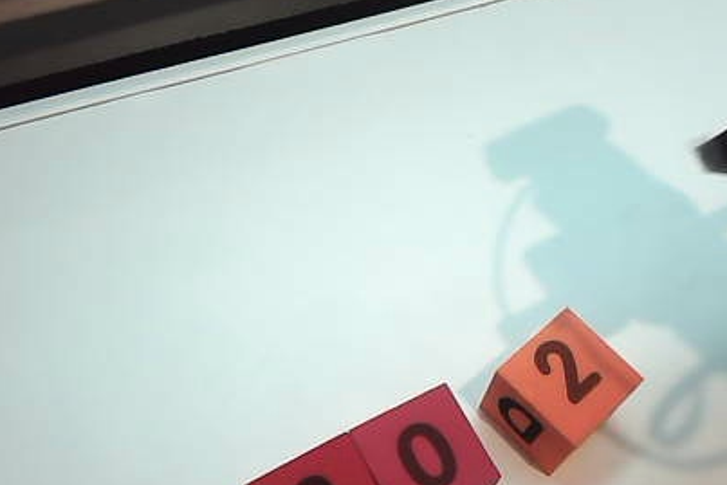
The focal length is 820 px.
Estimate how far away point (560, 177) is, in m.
0.50
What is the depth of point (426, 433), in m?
0.37
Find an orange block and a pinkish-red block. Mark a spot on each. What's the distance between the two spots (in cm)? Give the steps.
Orange block: pixel (565, 381), depth ≈ 38.3 cm
Pinkish-red block: pixel (433, 469), depth ≈ 35.9 cm
Difference across the image ≈ 7.2 cm
Depth difference = 38.3 − 35.9 = 2.4 cm
Straight-line distance = √(difference across the image² + depth difference²) = √(7.2² + 2.4²) = 7.6 cm
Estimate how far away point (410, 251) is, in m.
0.47
